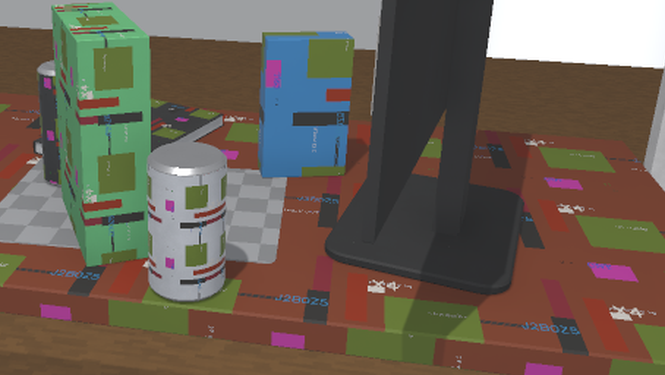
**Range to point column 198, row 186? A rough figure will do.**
roughly 61 centimetres

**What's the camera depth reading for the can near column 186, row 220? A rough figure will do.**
roughly 62 centimetres

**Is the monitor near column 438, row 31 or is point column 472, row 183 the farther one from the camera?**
point column 472, row 183

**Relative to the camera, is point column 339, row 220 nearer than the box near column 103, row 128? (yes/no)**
no

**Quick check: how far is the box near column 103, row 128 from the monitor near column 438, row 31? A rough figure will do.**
roughly 29 centimetres

